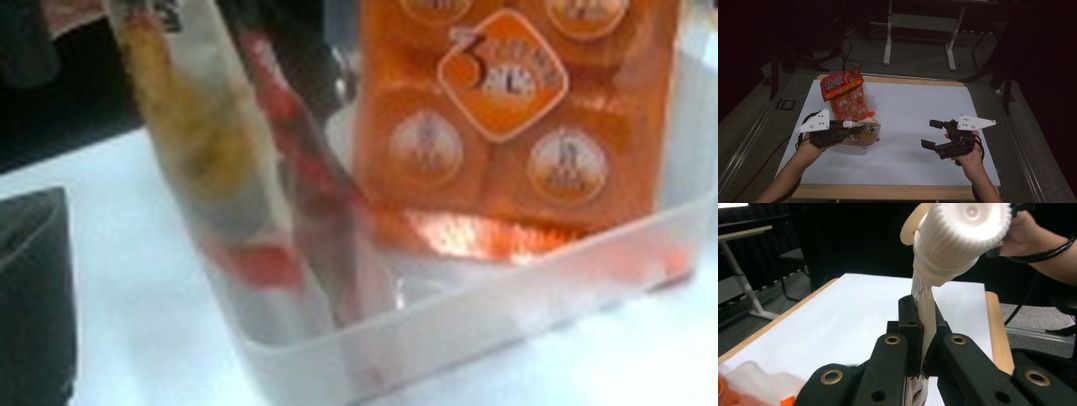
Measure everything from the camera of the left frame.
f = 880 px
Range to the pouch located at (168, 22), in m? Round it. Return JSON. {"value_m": 0.23}
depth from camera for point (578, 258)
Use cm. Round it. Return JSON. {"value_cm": 37}
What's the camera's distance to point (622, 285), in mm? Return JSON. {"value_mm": 398}
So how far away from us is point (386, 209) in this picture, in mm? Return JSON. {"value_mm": 458}
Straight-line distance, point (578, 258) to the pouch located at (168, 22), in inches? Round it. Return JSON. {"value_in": 8}
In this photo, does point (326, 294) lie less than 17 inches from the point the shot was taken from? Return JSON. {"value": true}
